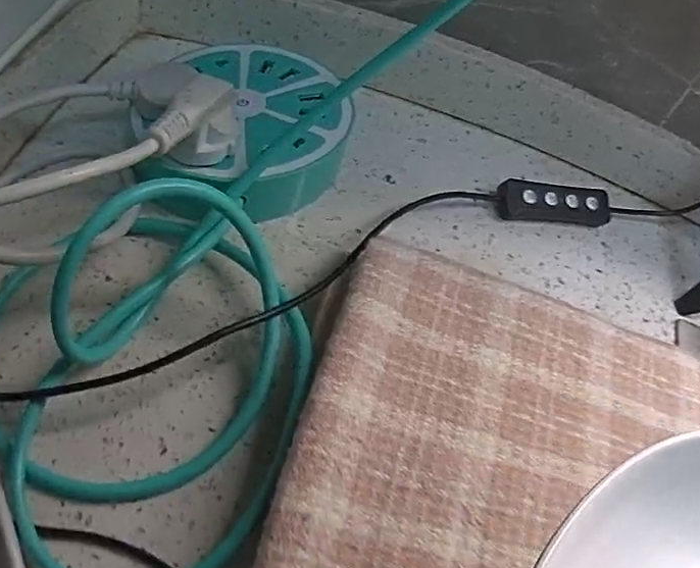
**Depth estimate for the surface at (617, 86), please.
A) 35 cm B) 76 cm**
A)

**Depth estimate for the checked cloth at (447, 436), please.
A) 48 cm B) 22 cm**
B)

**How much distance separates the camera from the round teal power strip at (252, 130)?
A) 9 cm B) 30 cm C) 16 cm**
B)

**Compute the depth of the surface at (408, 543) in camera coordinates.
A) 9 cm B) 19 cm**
B)

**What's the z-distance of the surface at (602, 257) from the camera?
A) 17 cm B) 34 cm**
B)

